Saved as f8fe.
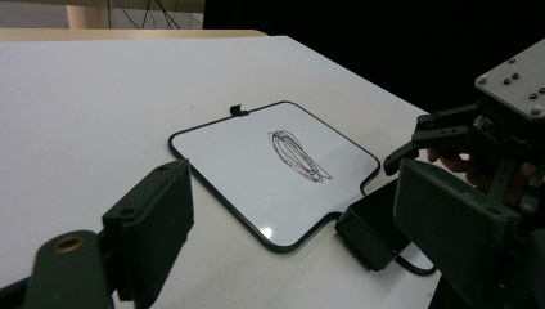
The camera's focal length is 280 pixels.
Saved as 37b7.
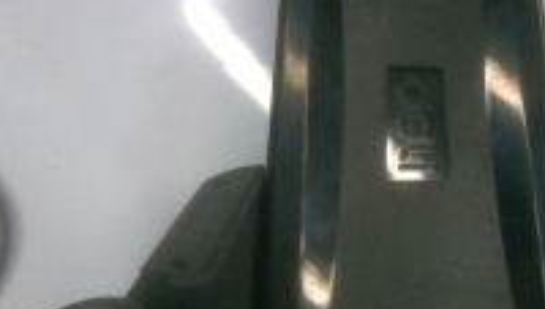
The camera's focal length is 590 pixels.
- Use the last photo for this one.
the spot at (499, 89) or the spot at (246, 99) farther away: The spot at (246, 99)
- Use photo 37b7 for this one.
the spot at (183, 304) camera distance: 6.2 centimetres
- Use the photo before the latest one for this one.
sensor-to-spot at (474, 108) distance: 26.7 centimetres
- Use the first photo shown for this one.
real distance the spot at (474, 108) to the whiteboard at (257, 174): 21.9 centimetres
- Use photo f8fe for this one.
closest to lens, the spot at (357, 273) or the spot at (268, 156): The spot at (357, 273)
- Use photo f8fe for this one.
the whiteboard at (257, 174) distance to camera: 26.6 centimetres
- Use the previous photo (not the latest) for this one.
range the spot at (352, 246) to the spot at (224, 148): 15.1 centimetres
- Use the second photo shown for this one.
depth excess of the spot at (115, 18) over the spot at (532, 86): 6.0 centimetres
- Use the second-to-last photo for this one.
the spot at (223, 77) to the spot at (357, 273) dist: 32.7 centimetres
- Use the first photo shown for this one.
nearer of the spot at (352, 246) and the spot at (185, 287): The spot at (185, 287)
